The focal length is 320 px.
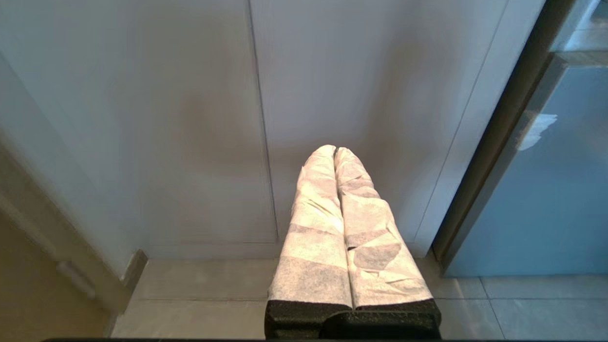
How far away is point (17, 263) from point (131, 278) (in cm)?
42.1

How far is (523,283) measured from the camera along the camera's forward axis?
3.590 ft

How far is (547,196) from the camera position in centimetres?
80.3

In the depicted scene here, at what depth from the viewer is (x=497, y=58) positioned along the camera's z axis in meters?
0.64

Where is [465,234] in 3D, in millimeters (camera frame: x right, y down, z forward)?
(462, 182, 927)

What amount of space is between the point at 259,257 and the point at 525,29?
97.1 cm

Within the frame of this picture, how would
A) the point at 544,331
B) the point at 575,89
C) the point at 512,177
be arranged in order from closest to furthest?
the point at 575,89 < the point at 512,177 < the point at 544,331

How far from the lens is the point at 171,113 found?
706mm

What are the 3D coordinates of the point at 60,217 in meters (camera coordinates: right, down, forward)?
(-0.555, 0.105, 0.726)

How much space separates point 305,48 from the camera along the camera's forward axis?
0.61 m

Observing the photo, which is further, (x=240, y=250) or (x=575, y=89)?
(x=240, y=250)

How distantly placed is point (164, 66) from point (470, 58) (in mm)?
601

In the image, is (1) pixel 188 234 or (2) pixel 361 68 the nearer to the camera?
(2) pixel 361 68

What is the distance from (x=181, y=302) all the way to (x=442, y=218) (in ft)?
2.83

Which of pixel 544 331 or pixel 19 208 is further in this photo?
pixel 544 331

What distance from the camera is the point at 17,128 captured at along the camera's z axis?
0.62 m

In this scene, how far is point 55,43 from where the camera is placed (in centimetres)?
58.7

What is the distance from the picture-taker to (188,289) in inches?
41.49

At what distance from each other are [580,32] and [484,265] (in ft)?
2.37

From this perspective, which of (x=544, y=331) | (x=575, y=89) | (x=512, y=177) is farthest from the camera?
(x=544, y=331)

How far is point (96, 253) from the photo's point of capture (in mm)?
855

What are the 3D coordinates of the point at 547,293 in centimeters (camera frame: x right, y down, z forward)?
(81.1, 41.0, 107.0)

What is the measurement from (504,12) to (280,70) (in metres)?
0.42
